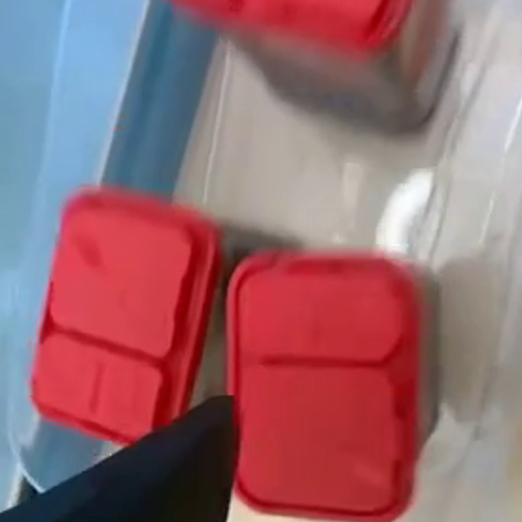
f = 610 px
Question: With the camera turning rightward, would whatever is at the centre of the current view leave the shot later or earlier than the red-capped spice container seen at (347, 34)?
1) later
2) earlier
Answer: 2

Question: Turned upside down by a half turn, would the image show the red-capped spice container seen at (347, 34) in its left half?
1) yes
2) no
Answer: 1

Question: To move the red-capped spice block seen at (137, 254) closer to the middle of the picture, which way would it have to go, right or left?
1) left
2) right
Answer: 2

